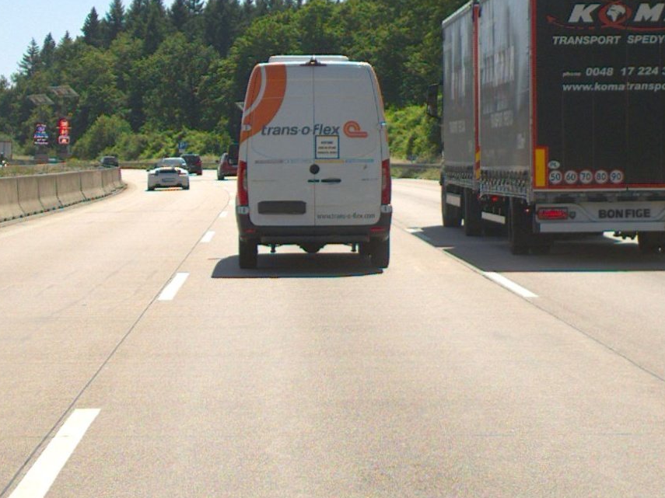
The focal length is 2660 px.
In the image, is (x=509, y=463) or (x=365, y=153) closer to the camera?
(x=509, y=463)

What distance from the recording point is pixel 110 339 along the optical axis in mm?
21896

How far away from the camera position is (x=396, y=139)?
1248 inches

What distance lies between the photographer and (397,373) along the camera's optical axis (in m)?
18.4

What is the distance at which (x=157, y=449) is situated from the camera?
1367 centimetres

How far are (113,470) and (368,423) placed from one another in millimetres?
2557

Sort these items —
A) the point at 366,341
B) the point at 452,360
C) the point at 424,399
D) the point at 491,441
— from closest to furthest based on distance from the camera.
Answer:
1. the point at 491,441
2. the point at 424,399
3. the point at 452,360
4. the point at 366,341

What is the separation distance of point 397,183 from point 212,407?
15.9 m

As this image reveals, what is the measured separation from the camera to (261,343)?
21.1m

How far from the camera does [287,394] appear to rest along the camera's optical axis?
16.9m

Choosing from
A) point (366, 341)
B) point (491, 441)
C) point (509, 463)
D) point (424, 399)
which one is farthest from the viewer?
point (366, 341)

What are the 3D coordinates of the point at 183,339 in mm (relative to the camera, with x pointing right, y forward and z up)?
(-1211, 21606, -730)

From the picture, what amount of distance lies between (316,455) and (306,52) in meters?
22.3

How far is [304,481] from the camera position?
12.4 m

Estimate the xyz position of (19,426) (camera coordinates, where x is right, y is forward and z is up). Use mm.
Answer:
(-1748, 14862, -983)

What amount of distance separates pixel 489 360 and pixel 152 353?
255cm

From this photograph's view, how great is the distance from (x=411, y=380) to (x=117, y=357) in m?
2.94

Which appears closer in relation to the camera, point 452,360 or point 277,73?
point 452,360

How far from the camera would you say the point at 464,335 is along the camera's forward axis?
22.0 metres

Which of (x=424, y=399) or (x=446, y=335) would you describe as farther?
(x=446, y=335)

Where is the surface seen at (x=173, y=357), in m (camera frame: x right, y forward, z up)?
(-1.18, 19.80, -0.80)

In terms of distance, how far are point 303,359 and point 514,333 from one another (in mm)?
3106

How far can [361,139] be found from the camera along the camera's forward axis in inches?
1246
